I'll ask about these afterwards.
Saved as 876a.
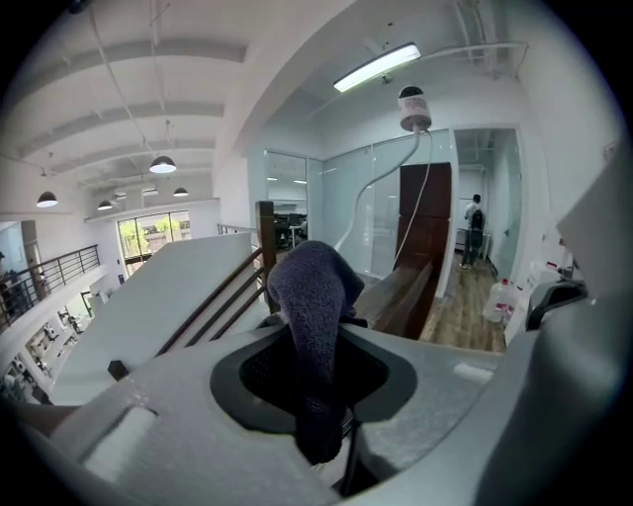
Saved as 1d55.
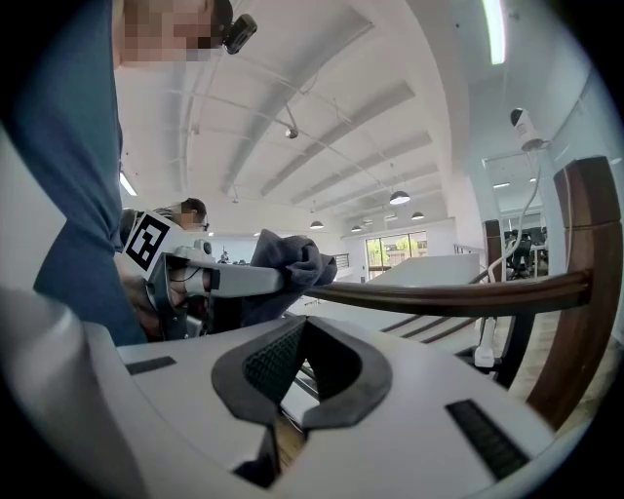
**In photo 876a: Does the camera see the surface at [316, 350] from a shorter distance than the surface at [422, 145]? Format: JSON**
{"result": true}

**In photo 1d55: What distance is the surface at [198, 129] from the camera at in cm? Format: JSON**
{"result_cm": 184.7}

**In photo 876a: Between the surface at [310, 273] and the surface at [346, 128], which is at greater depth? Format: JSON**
{"result": "surface at [346, 128]"}

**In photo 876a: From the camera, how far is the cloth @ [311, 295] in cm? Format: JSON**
{"result_cm": 9.0}

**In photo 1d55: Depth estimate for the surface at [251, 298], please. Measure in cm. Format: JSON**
{"result_cm": 15.9}

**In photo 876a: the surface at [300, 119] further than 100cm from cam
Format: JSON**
{"result": true}

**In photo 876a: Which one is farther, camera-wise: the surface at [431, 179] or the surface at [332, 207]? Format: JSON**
{"result": "surface at [332, 207]"}

